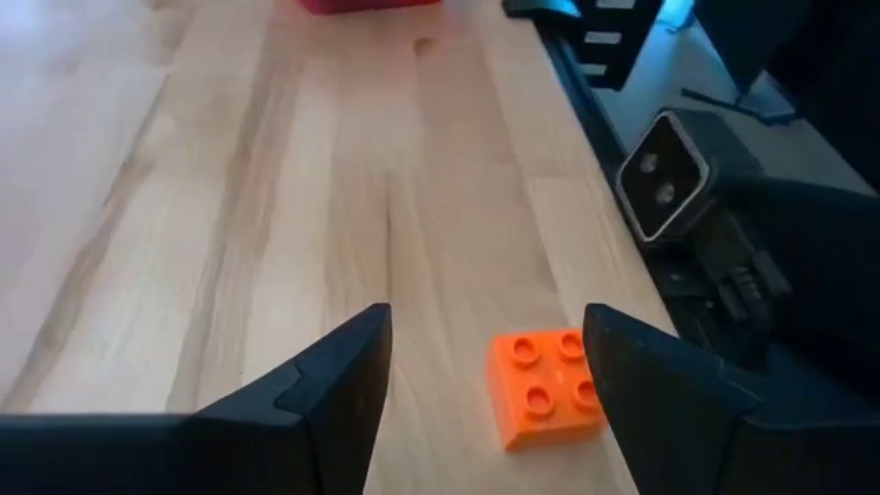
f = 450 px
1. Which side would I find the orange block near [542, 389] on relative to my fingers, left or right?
Right, that's it.
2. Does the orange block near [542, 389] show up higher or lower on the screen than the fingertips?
The orange block near [542, 389] is lower in the image.
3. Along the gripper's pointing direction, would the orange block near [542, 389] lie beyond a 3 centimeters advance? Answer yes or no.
No.
